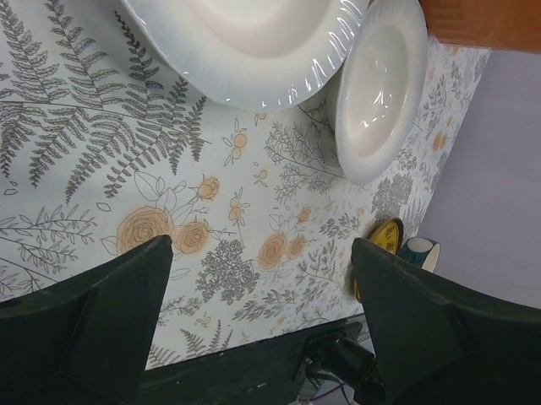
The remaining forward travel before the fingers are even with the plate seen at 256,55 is one hundred nineteen millimetres.
